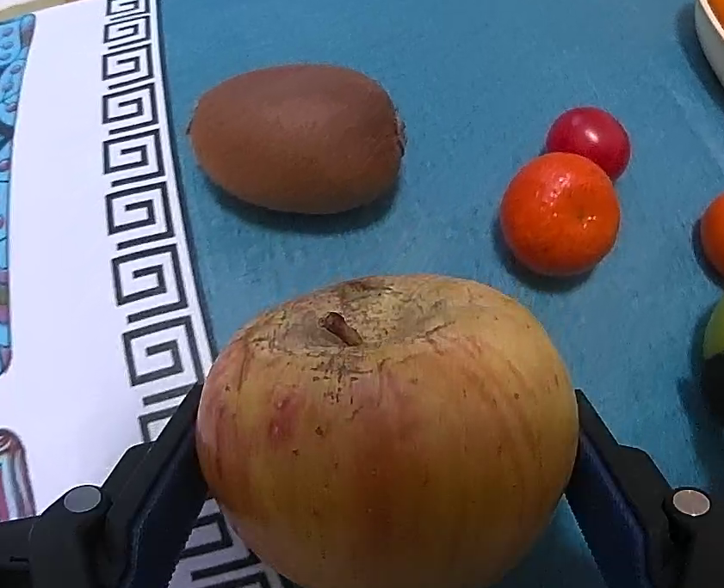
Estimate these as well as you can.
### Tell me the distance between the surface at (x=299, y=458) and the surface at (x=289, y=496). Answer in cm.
0.7

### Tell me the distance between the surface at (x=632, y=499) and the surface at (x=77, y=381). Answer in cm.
13.9

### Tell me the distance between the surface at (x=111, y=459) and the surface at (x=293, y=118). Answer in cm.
10.7

